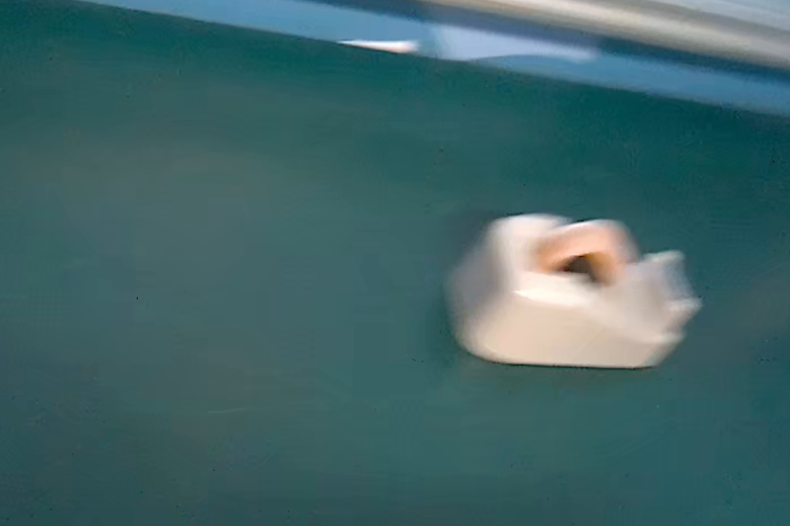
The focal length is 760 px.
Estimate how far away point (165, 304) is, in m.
0.339
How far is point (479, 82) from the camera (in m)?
0.479
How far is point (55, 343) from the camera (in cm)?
31.5
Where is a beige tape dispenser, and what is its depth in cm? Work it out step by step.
Pixel: (569, 298)
Edge pixels: (569, 367), (577, 221)
Size in pixels = sqrt((577 - 569)^2 + (367 - 221)^2) = 146 px
True size: about 7.1 cm
Depth = focal length * true size / size in pixels = 760 * 7.1 / 146 = 37.0 cm
